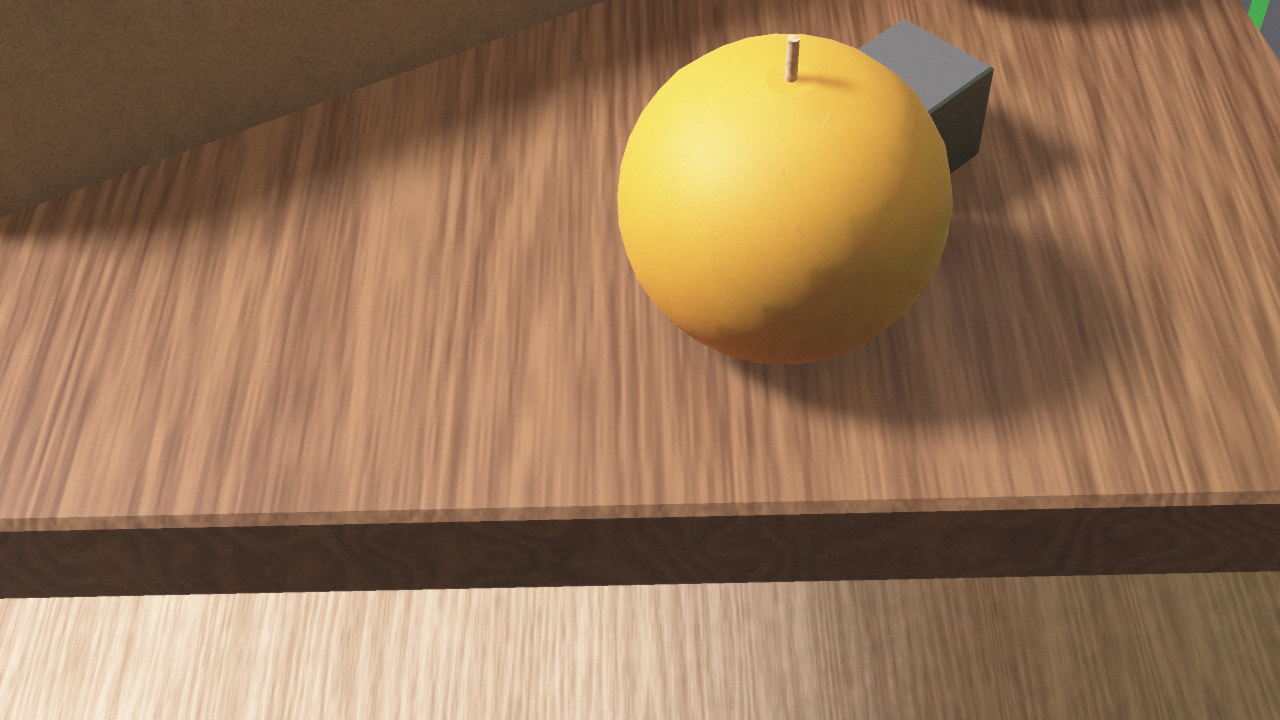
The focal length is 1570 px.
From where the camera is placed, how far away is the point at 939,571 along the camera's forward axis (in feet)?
1.16

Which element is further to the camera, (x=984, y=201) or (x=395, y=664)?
(x=395, y=664)

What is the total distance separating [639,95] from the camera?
425 mm

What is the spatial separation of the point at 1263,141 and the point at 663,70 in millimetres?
159

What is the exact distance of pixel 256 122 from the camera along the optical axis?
0.42m

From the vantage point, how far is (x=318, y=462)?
1.131 ft

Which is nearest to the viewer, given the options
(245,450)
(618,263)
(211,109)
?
(245,450)

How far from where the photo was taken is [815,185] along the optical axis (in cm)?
31.2

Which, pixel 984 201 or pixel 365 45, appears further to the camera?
pixel 365 45

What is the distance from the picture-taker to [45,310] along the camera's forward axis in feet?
1.24

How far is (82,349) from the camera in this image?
368 millimetres

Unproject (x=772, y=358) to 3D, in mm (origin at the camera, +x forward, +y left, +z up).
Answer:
(338, -29, 0)

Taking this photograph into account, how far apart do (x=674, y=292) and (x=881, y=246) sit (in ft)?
0.15

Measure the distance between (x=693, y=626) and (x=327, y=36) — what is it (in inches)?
31.91

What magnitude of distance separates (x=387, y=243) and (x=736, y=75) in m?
0.11

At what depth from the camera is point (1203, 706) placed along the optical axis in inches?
43.73

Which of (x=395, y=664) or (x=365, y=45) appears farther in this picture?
(x=395, y=664)

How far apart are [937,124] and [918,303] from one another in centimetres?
4.5

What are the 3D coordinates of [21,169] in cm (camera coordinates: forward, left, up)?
(39.3, 15.5, 4.8)

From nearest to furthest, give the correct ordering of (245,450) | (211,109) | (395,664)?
1. (245,450)
2. (211,109)
3. (395,664)

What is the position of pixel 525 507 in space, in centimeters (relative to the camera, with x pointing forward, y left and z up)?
(33.5, 2.4, -3.2)

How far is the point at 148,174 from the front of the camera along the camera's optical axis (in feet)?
1.34
